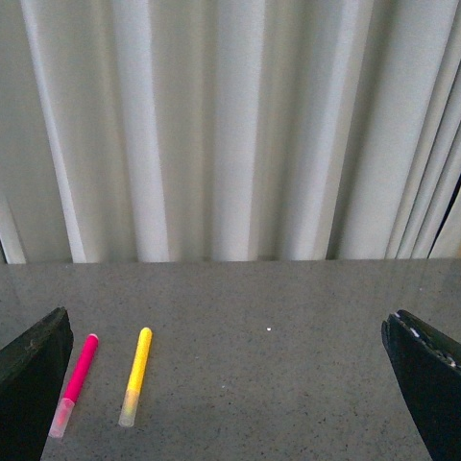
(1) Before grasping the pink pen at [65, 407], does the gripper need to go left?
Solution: Yes
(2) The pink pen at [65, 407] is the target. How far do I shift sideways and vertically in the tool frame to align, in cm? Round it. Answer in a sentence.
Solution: Aligning the claw with the pink pen at [65, 407] in the end effector's frame takes 14 cm to the left and 29 cm down.
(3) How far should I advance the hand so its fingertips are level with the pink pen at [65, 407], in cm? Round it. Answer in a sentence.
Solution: Only counting the approach direction, the pink pen at [65, 407] is forward of the fingertip plane by 18 cm.
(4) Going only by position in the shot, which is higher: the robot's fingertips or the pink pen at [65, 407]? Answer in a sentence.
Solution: The robot's fingertips are higher in the shot.
